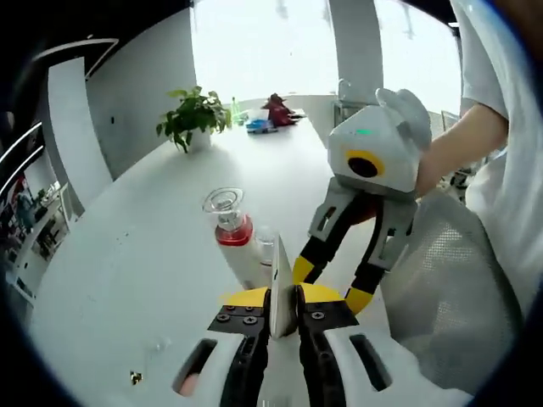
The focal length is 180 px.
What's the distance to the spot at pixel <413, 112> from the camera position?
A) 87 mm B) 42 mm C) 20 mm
A) 87 mm

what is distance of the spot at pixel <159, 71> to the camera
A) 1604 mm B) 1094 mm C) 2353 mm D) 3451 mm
A) 1604 mm

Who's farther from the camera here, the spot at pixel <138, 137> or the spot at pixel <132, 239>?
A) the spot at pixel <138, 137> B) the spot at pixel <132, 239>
A) the spot at pixel <138, 137>

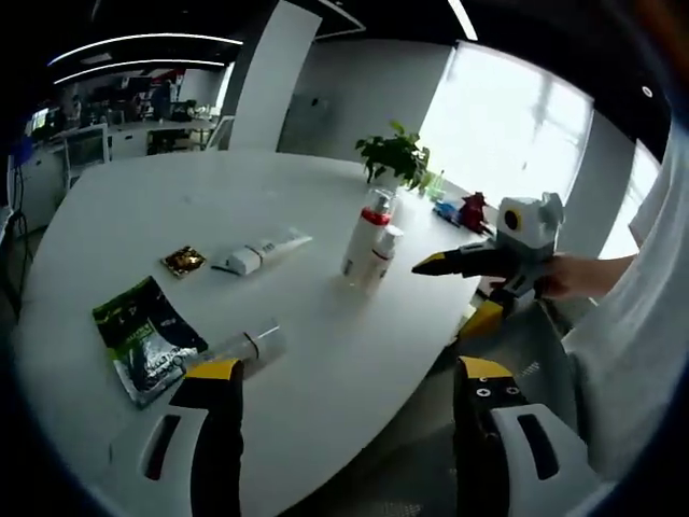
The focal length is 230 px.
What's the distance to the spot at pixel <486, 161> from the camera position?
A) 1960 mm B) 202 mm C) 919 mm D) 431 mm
A) 1960 mm

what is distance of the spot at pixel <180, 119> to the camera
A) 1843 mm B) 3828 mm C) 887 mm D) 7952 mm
A) 1843 mm

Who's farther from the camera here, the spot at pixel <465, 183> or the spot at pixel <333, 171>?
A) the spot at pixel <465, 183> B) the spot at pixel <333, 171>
A) the spot at pixel <465, 183>

